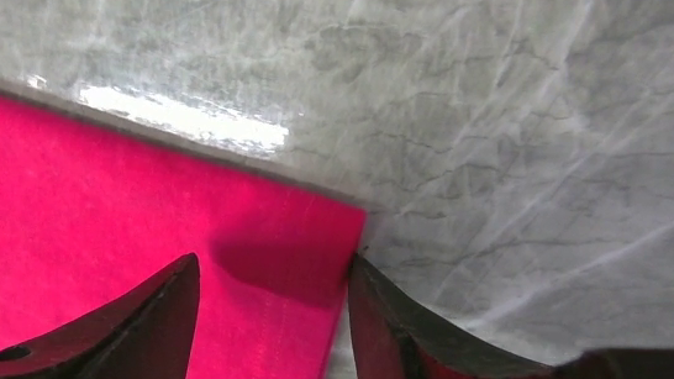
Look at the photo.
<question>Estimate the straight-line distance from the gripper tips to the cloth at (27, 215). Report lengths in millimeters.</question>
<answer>99</answer>
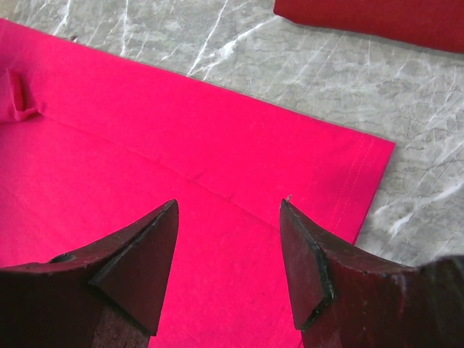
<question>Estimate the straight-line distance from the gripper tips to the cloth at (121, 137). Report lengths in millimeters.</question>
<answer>224</answer>
